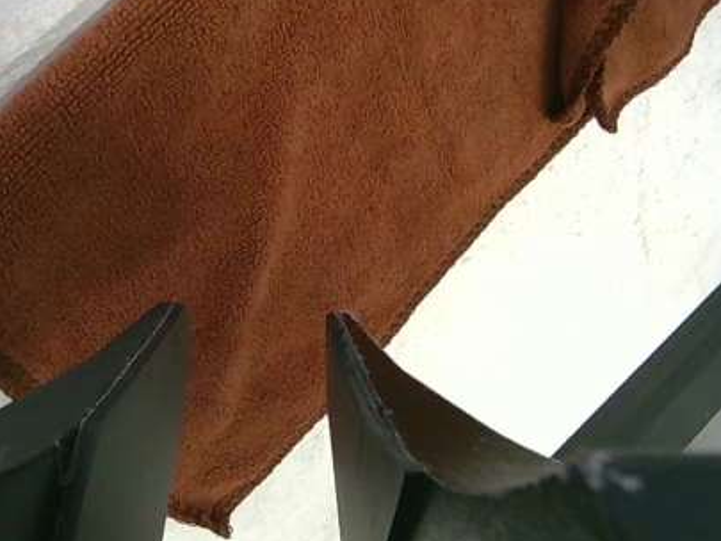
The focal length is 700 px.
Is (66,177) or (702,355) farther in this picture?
(702,355)

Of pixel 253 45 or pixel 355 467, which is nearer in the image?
pixel 355 467

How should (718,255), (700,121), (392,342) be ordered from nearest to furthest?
(392,342) < (700,121) < (718,255)

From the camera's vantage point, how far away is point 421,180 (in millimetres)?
222

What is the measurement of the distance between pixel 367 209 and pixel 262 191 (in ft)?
0.136

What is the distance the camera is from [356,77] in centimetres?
18.9

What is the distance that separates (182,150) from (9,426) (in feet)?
0.318

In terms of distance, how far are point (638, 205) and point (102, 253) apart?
257 mm

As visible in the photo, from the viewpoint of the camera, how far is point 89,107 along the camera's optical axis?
0.143 meters

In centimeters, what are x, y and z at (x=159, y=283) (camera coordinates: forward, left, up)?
(17.5, 5.1, -0.3)

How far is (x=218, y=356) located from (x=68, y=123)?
0.262 feet

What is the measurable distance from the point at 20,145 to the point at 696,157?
12.51 inches

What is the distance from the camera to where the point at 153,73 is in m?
0.149

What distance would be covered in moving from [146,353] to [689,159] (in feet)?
1.025

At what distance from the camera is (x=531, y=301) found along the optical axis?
307 millimetres

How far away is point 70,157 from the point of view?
0.145m

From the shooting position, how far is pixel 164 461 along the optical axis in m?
0.124

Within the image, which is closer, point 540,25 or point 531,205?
point 540,25

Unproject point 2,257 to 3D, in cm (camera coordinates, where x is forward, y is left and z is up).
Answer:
(14.3, 7.7, 0.3)

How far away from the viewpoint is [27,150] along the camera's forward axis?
0.138m

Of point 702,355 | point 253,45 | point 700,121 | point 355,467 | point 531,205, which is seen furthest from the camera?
point 702,355

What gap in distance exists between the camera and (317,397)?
22.8 cm

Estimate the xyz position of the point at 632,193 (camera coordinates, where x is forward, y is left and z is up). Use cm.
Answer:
(32.6, -12.0, 3.5)
